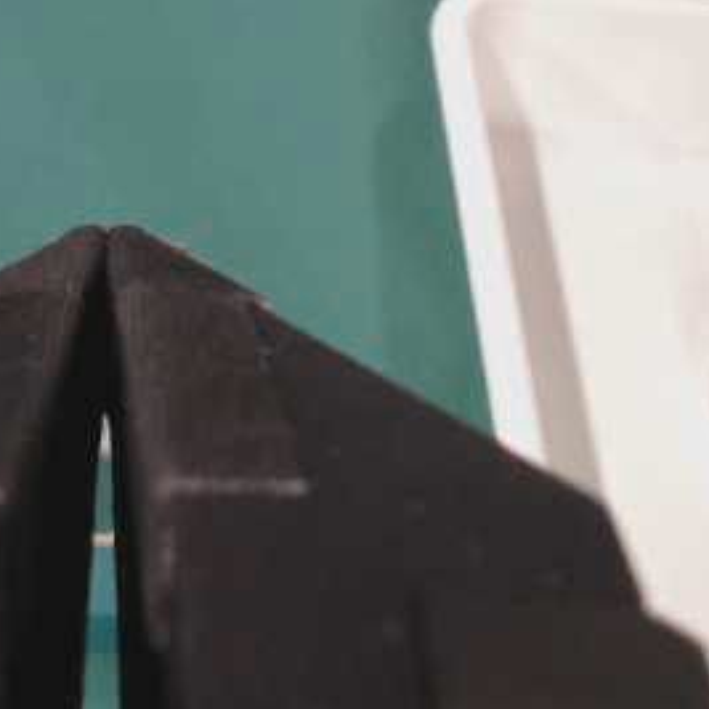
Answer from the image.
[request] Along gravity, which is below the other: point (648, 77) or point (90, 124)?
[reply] point (90, 124)
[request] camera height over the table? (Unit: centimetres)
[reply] 34.0cm
